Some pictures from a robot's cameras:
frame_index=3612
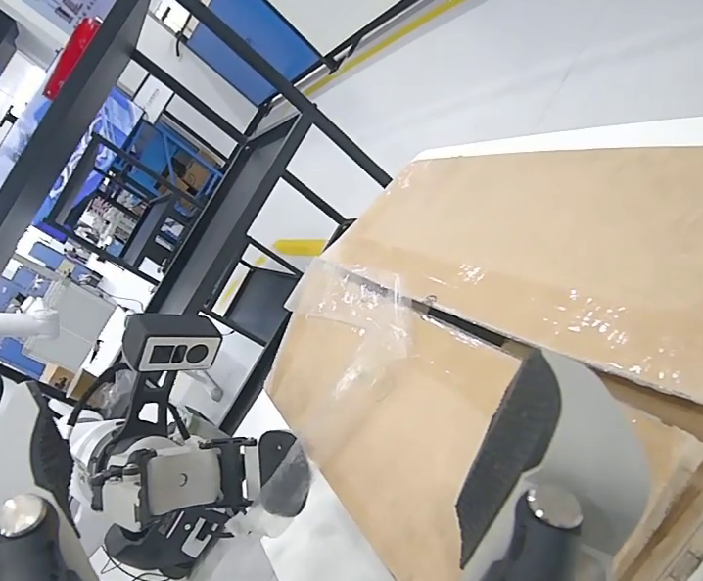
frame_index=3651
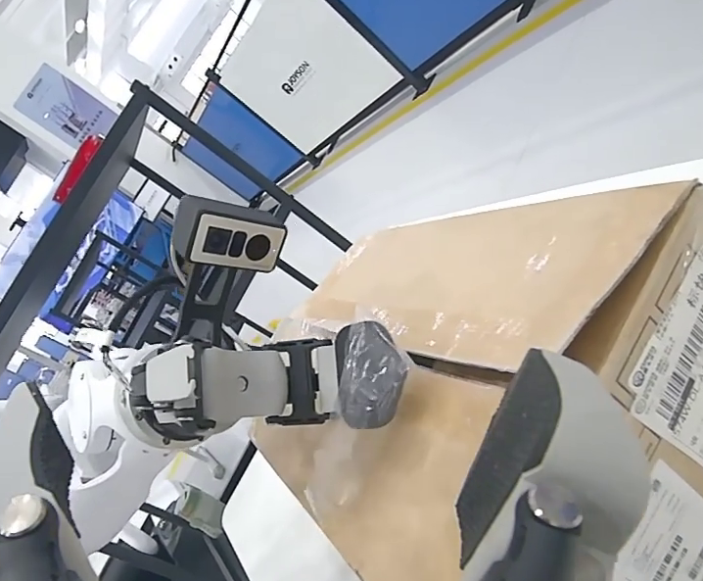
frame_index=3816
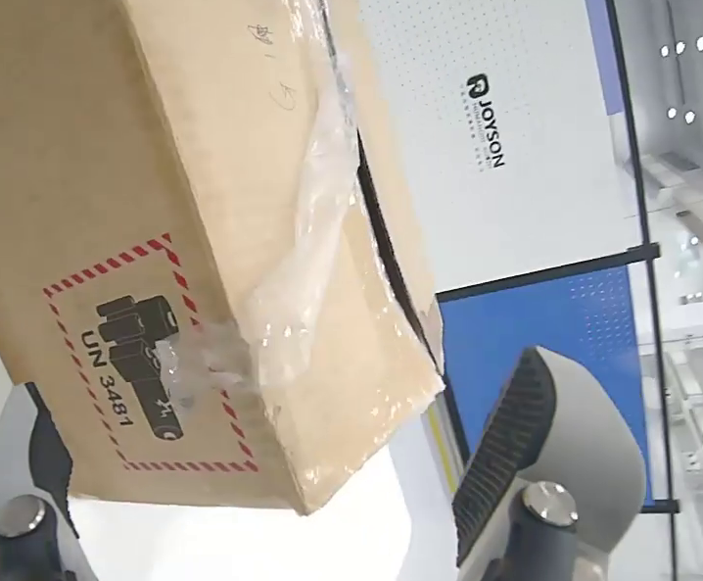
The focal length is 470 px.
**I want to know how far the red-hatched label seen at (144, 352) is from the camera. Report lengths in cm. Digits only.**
18.5

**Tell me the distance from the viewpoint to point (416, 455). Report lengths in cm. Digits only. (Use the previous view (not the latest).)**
25.6

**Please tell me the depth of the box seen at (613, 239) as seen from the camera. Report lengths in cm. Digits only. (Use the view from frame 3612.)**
22.9

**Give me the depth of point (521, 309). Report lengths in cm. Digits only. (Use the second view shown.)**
25.5

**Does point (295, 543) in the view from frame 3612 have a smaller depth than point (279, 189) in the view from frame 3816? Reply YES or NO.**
NO

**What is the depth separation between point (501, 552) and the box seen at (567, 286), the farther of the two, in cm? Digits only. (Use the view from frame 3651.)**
17.2

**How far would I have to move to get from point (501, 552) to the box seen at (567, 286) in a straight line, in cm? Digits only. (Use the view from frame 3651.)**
19.4

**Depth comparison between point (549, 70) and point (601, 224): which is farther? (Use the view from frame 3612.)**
point (549, 70)

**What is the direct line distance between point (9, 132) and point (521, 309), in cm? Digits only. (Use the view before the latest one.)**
455.2

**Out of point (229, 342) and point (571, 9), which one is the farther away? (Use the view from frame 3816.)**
point (571, 9)

